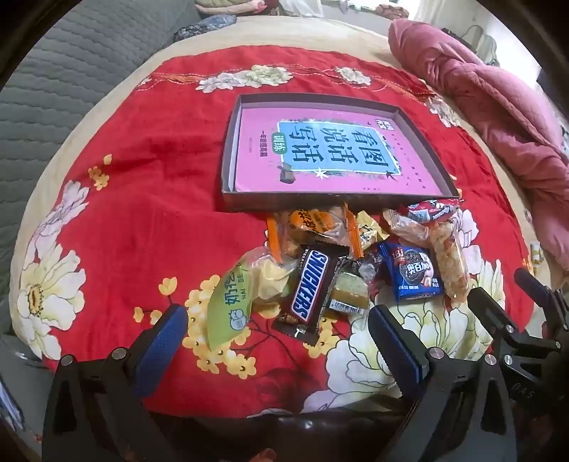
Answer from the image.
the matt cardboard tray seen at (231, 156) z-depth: 24 centimeters
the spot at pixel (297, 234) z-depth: 19 centimeters
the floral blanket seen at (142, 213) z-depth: 21 centimeters
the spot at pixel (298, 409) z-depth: 15 centimeters
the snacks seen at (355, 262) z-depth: 18 centimeters
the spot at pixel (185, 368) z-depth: 15 centimeters
